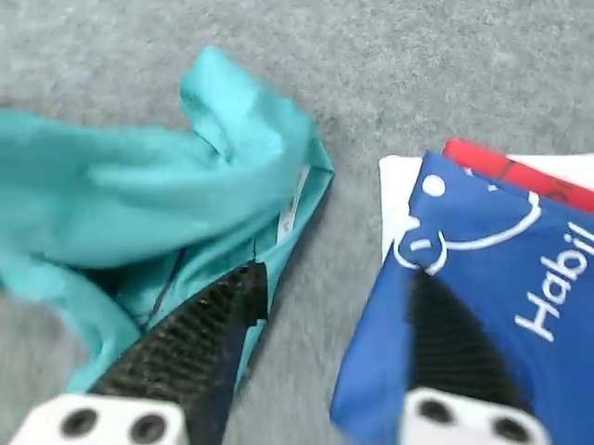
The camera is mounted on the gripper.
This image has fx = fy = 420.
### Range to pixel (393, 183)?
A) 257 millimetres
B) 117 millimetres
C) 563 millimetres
A

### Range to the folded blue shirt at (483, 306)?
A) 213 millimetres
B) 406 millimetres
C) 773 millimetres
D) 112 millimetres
A

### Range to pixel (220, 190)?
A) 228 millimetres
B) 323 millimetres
A

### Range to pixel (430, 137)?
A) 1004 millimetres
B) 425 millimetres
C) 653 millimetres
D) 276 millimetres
D

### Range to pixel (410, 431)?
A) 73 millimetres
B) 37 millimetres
A

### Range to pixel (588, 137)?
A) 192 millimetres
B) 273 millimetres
B

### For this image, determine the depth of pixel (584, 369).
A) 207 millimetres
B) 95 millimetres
A

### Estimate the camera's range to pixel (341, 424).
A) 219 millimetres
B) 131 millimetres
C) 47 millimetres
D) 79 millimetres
A

